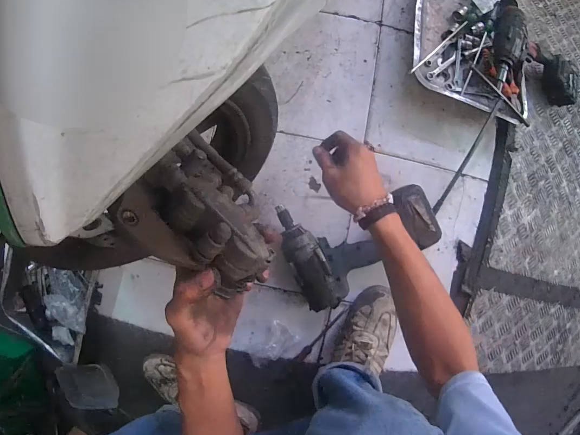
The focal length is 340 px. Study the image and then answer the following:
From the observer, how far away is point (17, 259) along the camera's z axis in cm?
62.4

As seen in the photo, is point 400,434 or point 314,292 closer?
point 400,434

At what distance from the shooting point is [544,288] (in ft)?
2.035

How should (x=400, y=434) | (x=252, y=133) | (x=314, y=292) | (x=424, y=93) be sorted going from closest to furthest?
(x=400, y=434) → (x=252, y=133) → (x=314, y=292) → (x=424, y=93)

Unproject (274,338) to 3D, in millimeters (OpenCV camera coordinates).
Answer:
(-30, 233, 615)

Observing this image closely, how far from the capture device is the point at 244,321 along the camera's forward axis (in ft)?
2.104

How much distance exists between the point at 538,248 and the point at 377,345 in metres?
0.445

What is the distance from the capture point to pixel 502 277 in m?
0.622

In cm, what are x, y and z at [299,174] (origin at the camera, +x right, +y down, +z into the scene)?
(1.7, -8.2, 63.8)

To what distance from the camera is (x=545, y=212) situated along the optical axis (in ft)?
2.023

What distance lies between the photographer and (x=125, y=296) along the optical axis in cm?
65.8

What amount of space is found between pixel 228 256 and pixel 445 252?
0.531 m

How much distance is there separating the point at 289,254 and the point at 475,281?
40.4 centimetres

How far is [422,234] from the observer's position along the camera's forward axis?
0.559 m

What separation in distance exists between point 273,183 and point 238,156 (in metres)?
0.154

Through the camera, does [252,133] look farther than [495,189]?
No

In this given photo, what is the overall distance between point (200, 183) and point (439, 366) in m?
0.361

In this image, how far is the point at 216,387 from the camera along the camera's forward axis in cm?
32.7

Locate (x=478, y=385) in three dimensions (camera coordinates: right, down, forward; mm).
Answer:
(226, 201, 316)

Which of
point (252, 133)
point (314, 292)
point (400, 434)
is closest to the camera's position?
point (400, 434)

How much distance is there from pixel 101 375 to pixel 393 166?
809 millimetres

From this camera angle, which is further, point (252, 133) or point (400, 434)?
point (252, 133)

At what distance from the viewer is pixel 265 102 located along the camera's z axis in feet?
1.343
